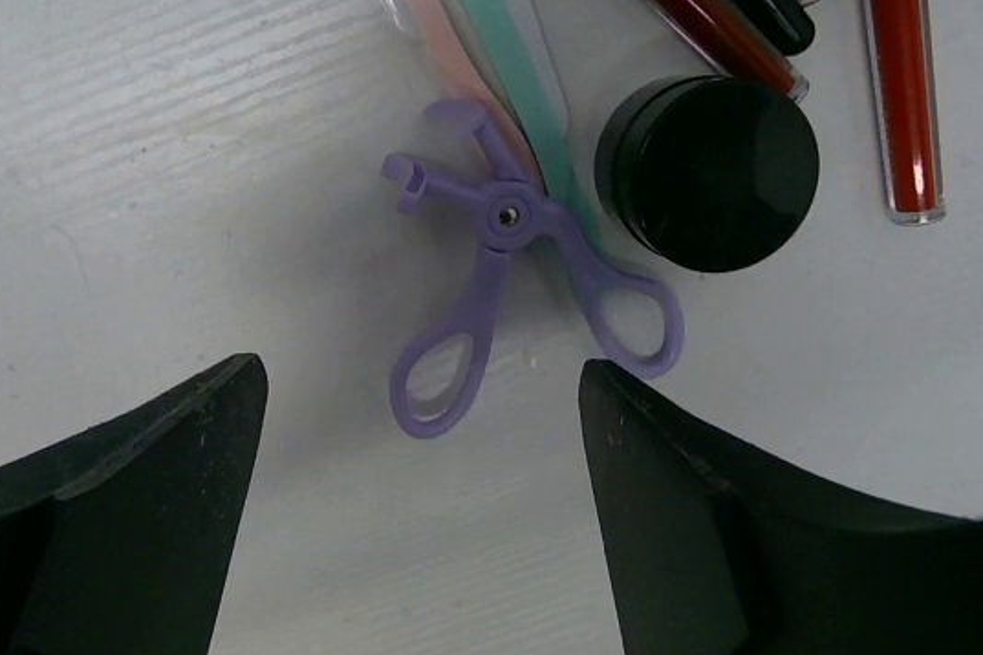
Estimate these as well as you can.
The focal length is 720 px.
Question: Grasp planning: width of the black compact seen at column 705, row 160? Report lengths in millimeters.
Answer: Approx. 51mm.

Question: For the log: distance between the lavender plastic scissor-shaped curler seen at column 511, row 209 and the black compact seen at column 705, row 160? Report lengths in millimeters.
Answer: Approx. 47mm.

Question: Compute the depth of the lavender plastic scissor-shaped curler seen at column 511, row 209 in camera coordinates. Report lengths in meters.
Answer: Approx. 0.18m.

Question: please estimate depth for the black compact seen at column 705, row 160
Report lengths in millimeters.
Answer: Approx. 159mm.

